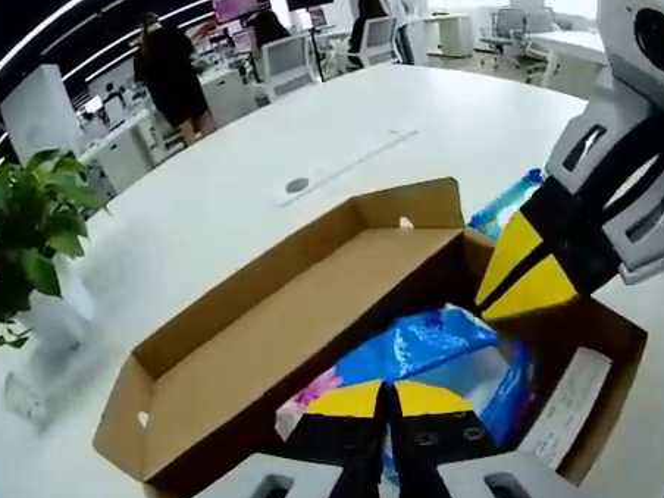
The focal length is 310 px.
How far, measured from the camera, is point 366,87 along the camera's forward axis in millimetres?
831

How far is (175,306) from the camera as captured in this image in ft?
1.22

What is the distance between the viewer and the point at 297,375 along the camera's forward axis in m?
0.17

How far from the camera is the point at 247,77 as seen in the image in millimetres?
2904

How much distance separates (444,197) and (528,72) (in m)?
4.20

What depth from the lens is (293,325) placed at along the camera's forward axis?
8.61 inches

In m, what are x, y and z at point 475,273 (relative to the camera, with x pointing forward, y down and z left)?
(0.213, 0.019, -0.105)

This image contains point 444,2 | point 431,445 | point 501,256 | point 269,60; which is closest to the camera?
point 431,445

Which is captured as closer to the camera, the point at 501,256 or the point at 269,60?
the point at 501,256

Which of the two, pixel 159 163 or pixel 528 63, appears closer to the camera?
pixel 159 163

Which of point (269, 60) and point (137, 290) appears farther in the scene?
point (269, 60)

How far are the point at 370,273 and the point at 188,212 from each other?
44.6 cm

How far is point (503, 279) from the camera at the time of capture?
0.12 metres

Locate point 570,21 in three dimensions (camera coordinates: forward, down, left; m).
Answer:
(2.498, -3.310, -3.169)

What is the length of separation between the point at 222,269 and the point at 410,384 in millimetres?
340

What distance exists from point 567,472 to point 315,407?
0.463 feet

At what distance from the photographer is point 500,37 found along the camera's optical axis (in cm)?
318.3

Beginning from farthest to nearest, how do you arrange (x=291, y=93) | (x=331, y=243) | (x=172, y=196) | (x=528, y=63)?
(x=528, y=63), (x=291, y=93), (x=172, y=196), (x=331, y=243)

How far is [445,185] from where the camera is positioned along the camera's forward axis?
0.22m

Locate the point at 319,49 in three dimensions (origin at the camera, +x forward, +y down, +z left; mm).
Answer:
(3724, -2775, 296)

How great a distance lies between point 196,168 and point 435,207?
0.66 m

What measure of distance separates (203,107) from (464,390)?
2.89m

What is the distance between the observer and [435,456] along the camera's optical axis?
0.06 metres
